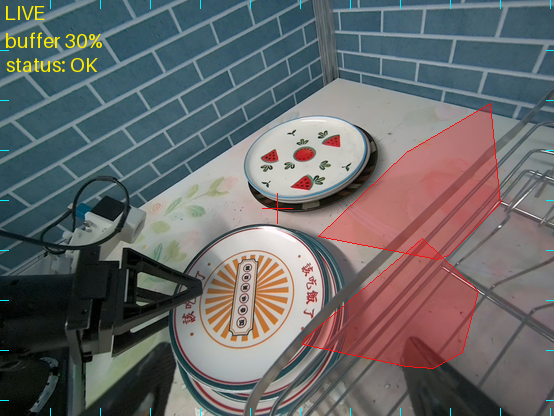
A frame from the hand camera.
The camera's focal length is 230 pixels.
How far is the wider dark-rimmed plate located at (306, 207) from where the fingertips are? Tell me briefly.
26 centimeters away.

